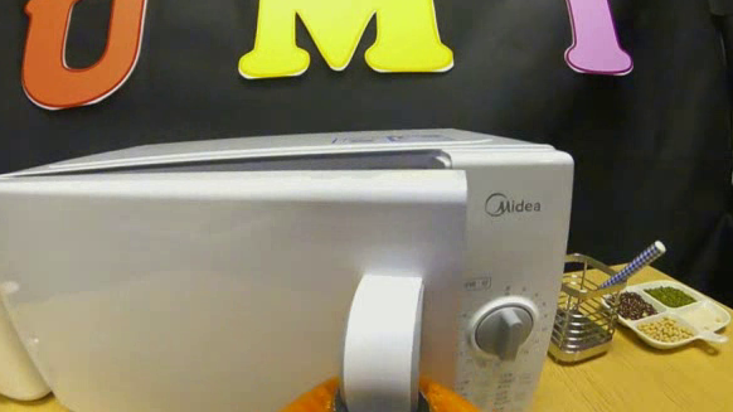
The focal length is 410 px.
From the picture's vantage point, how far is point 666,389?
0.271 metres

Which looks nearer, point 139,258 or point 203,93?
point 139,258

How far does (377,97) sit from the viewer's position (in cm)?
63.5

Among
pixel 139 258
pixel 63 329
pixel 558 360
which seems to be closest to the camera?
pixel 139 258

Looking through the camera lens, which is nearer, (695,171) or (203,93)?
(203,93)

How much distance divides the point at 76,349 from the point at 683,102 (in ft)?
3.464

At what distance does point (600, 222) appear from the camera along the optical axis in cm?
69.2

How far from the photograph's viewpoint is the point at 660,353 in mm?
333

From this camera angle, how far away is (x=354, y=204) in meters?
0.121

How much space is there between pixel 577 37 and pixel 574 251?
0.472 meters

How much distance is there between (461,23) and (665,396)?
0.691m

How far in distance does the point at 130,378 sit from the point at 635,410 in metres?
0.389

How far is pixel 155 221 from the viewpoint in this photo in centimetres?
13.0

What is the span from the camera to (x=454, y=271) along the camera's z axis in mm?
124

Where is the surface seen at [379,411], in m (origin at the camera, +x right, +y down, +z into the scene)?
(0.003, 0.068, 0.103)

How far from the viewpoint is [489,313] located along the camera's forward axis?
22.5cm

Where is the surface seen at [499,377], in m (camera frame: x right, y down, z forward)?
(0.089, 0.133, 0.241)

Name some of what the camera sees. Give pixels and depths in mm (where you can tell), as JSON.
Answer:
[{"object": "small wire basket", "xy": [583, 324]}, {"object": "white microwave oven", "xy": [291, 275], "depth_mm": 127}, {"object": "door", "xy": [215, 303], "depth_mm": 134}, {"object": "wooden tabletop", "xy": [721, 403]}, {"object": "round dial", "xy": [505, 326], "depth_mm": 221}]
